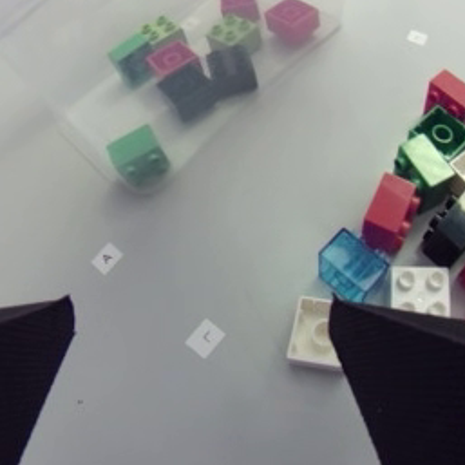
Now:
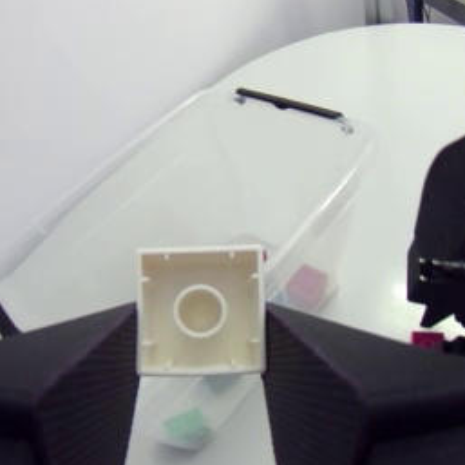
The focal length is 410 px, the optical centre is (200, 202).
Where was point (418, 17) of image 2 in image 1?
out of view
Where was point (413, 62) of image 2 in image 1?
out of view
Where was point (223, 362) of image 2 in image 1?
moved
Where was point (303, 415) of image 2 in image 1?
on the gripper
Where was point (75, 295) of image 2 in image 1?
[23, 8]
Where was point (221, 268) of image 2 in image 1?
moved
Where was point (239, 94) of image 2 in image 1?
out of view
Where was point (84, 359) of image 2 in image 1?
on the gripper
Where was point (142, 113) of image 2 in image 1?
out of view
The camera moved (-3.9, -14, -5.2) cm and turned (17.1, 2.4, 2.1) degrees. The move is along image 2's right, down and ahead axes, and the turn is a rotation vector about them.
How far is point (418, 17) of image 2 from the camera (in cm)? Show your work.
In image 1: out of view, so can't triangulate
Estimated depth ≈ 121.4 cm
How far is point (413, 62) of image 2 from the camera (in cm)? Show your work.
In image 1: out of view, so can't triangulate
Estimated depth ≈ 67.4 cm
